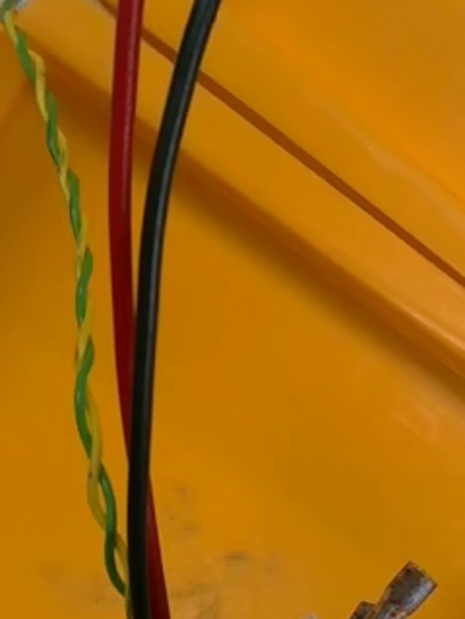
Q1. Is point (x=6, y=70) set back farther from the camera than point (x=289, y=399)? (yes/no)
A1. No

Q2. Need depth of point (x=0, y=560) from the camera. [meters] Just the number.
A2. 0.287

Q3. What's the depth of point (x=456, y=550) in this frame in meters? Just the number.
A3. 0.309

